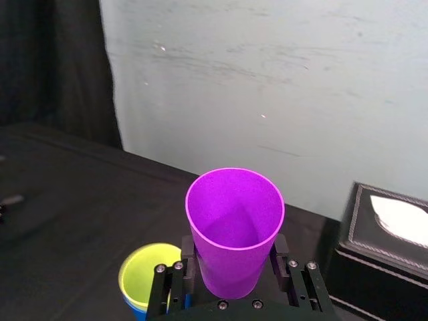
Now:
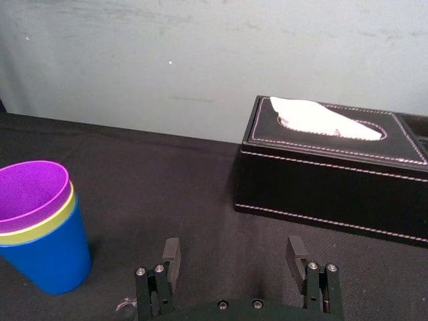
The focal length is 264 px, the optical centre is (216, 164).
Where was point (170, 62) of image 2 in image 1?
[263, 116]
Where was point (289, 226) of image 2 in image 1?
out of view
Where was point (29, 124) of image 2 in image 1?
[141, 165]
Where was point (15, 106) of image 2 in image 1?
[125, 135]
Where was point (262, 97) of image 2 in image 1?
[360, 185]
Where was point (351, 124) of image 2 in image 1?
out of view
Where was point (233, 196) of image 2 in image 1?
hidden
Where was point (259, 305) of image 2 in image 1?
on the gripper
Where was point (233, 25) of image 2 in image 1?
[332, 91]
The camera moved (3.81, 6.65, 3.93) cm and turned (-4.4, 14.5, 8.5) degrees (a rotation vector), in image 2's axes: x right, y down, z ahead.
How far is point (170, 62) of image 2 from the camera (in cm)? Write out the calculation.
In image 1: (263, 116)
Lens distortion: small
Without the rotation = (263, 116) rotated by (4.4, -14.5, -8.5) degrees = (187, 94)
Parallax in y = 94 − 62 = 32 px
Pixels from centre = 94 − 164 = -70 px
Depth = (focal length × move down − pixels from centre × move ahead) ÷ parallax = (264 × 6.65 − (-70) × 3.93) ÷ 32 = (1755.6 − (-275.1)) ÷ 32 = 2030.7 ÷ 32 = 63.5 cm
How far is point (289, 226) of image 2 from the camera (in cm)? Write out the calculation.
In image 1: out of view, so can't triangulate
Depth by eye ≈ 29.6 cm
